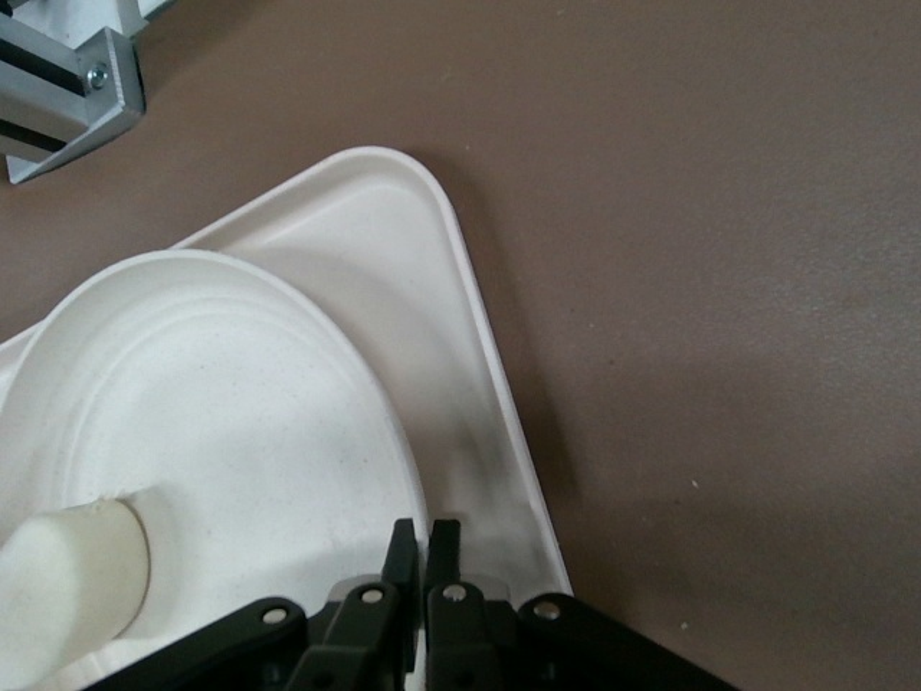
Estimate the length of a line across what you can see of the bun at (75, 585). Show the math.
True span ~ 5.0 cm
Edge pixels: (75, 507), (75, 660)
Apparent span = 660 - 507 = 153 px
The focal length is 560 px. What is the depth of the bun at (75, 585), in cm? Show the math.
Distance from the camera = focal length * true span / apparent span = 560 * 5.0 / 153 = 18.3 cm
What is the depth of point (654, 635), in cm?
14.9
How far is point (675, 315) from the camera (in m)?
0.15
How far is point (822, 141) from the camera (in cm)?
13.9
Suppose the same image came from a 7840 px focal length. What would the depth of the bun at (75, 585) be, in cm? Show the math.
Distance from the camera = focal length * true span / apparent span = 7840 * 5.0 / 153 = 256.2 cm
